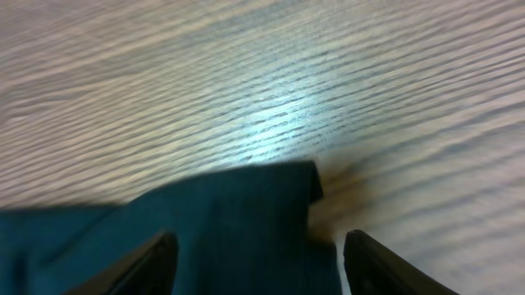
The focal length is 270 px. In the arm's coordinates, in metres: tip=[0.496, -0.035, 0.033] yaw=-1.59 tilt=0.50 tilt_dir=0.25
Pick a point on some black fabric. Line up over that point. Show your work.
Black fabric: pixel (234, 211)
Spot straight below the gripper: (271, 219)
Error right in the picture ≈ -0.019 m
Error up in the picture ≈ 0.004 m
Picture right, in the arm's axes = (cos(yaw), sin(yaw)) = (cos(-1.59), sin(-1.59)) = (-0.019, -1.000)
Picture up, in the arm's axes = (-sin(yaw), cos(yaw)) = (1.000, -0.019)
Move = error right × picture right + error up × picture up = -0.019 × (-0.019, -1.000) + 0.004 × (1.000, -0.019) = (0.004, 0.019) m
Target = tip + move = (0.496, -0.035) + (0.004, 0.019) = (0.500, -0.016) m
Distance to move = √(0.004² + 0.019²) = 0.019 m
Already lined up (within 0.02 m)? 0.019 < 0.02, so yes
